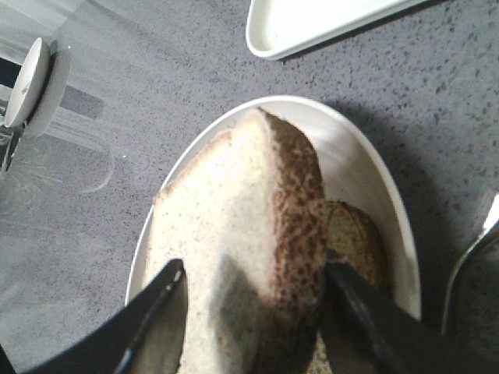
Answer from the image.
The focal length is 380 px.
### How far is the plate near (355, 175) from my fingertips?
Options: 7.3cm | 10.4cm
7.3cm

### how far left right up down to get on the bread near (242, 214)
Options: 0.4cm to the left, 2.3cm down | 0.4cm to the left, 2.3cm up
0.4cm to the left, 2.3cm up

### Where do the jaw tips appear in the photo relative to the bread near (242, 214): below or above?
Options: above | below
below

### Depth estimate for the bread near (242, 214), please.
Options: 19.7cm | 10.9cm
10.9cm

